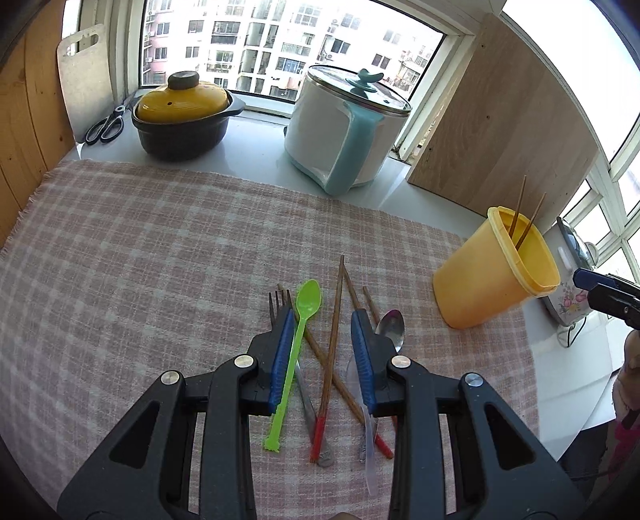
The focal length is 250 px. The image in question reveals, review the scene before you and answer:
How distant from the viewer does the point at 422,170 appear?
43.9 cm

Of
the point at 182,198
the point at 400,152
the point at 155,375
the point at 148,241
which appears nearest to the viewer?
the point at 155,375

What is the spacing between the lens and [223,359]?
0.638 feet

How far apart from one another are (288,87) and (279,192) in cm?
29.2

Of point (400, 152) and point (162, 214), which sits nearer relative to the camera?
point (162, 214)

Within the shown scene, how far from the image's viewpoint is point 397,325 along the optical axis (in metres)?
0.244

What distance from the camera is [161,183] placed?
0.274m

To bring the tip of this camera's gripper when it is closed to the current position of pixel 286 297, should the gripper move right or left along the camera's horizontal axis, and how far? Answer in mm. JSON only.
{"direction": "left", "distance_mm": 35}

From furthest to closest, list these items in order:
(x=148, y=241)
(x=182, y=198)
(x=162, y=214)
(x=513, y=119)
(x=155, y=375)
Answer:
(x=513, y=119) > (x=182, y=198) > (x=162, y=214) > (x=148, y=241) > (x=155, y=375)

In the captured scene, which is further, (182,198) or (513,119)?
(513,119)

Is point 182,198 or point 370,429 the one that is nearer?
point 370,429

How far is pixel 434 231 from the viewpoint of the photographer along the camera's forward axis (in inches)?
15.53

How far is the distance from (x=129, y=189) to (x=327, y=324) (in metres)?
0.312

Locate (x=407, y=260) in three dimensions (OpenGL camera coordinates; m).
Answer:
(0.121, -0.011, -0.332)

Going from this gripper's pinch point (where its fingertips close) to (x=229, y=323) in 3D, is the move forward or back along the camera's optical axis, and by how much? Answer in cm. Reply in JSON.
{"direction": "forward", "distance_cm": 8.4}

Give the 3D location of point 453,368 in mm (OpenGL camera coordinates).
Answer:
(168, -147, -255)

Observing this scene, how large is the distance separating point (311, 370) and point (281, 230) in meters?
0.165

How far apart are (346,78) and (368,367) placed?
369mm

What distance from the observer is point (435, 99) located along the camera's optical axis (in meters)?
0.380

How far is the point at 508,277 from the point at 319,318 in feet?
0.661

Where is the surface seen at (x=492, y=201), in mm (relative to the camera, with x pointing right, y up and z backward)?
(409, 123, -477)

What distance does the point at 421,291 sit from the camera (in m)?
0.309

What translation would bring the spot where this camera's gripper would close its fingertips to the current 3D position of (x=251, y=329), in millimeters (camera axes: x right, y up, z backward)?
(-66, -38, -88)

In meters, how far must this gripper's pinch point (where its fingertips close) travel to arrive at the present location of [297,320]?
0.111

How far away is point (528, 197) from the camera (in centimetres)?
45.7

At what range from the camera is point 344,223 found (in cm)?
33.4

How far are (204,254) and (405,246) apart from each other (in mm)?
269
